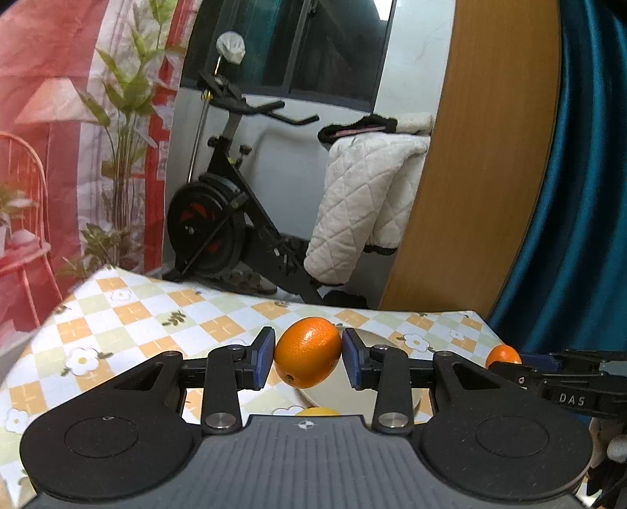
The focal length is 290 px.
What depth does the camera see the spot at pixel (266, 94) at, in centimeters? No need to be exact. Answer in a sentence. The spot at pixel (266, 94) appears at a camera distance of 138 cm.
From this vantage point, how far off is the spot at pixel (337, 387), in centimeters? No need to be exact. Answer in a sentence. The distance from the camera to the spot at pixel (337, 387) is 37 cm.
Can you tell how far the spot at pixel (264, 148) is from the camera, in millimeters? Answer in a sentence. From the viewpoint of this photo, the spot at pixel (264, 148) is 1394 mm away.
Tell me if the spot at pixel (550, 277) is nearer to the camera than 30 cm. No.
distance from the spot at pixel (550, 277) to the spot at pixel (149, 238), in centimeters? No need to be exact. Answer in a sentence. The segment joining the spot at pixel (550, 277) and the spot at pixel (149, 238) has a length of 130 cm.
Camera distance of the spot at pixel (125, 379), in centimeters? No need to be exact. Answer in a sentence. Seen from the camera, the spot at pixel (125, 379) lies at a depth of 7 cm.
